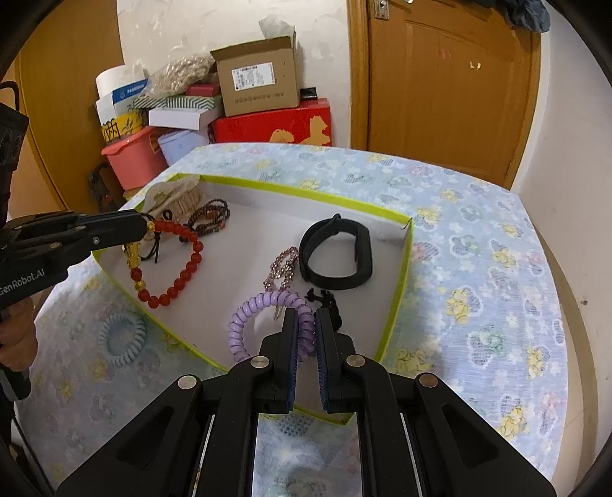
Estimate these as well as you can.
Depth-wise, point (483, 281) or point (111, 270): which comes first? point (483, 281)
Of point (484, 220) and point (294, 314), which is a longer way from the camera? point (484, 220)
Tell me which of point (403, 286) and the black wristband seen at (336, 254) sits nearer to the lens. point (403, 286)
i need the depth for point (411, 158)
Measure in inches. 33.6
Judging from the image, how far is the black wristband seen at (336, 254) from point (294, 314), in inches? 3.4
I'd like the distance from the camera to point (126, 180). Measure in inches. 26.3
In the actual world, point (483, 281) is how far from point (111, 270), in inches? 14.5
